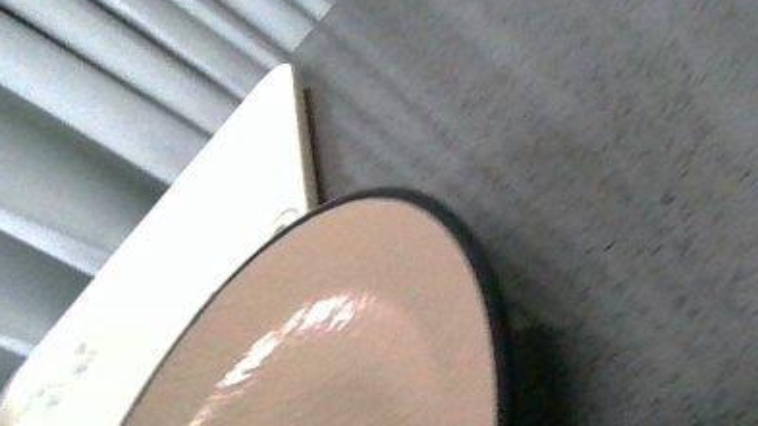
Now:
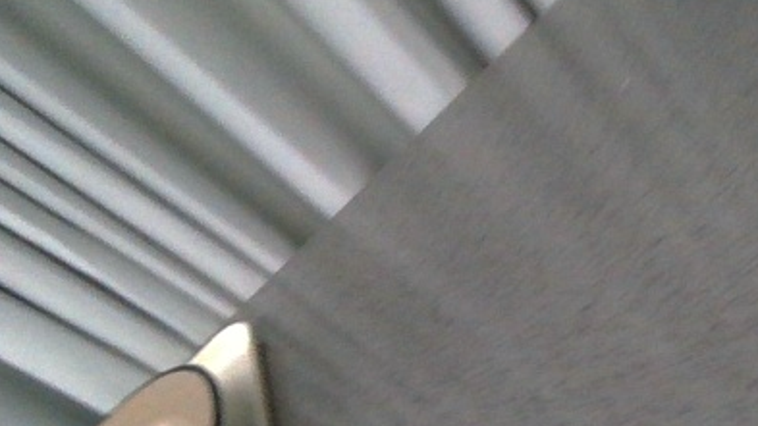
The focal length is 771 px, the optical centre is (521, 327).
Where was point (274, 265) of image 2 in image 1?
[316, 5]
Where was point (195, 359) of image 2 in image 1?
[236, 111]
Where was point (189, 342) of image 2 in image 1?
[231, 93]
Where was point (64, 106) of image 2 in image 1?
out of view
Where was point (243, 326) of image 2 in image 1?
[286, 67]
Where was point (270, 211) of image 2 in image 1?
out of view
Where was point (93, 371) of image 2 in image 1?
[136, 124]
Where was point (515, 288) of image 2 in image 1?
out of view
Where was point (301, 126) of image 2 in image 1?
out of view
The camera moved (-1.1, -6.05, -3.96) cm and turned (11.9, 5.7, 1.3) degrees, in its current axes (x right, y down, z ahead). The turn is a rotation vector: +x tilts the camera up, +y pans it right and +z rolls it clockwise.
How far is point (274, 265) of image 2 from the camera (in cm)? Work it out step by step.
Same point in image 1: (316, 5)
Lens distortion: small
With the camera's turn undone = (316, 5) rotated by (-11.9, -5.7, -1.3) degrees = (241, 179)
Disparity in y = 179 - 265 = -86 px
Pixels from centre = 179 - 327 = -148 px
Depth = (focal length · move down - pixels from centre · move ahead) / disparity = (771 · (-6.05) - (-148) · (-3.96)) / (-86) = (-4664.55 - 586.08) / (-86) = -5250.63 / (-86) = 61.1 cm
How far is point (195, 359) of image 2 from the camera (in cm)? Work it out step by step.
Same point in image 1: (236, 111)
Lens distortion: small
With the camera's turn undone = (236, 111) rotated by (-11.9, -5.7, -1.3) degrees = (154, 278)
Disparity in y = 278 - 359 = -81 px
Pixels from centre = 278 - 327 = -49 px
Depth = (focal length · move down - pixels from centre · move ahead) / disparity = (771 · (-6.05) - (-49) · (-3.96)) / (-81) = (-4664.55 - 194.04) / (-81) = -4858.59 / (-81) = 60.0 cm
